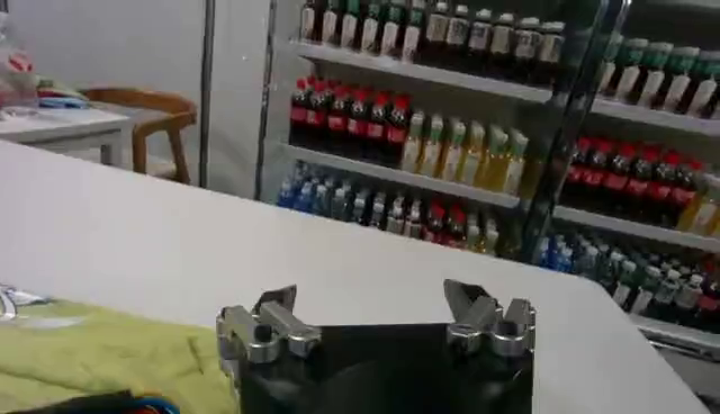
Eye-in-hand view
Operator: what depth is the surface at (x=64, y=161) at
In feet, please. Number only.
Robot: 2.2
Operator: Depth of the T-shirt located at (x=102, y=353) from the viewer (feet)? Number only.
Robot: 1.0
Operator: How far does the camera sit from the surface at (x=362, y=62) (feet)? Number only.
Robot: 4.1
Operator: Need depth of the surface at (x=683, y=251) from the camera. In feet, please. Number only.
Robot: 4.7
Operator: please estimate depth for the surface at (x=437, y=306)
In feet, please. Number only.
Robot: 1.5
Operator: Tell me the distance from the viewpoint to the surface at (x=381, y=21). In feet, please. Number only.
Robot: 4.1
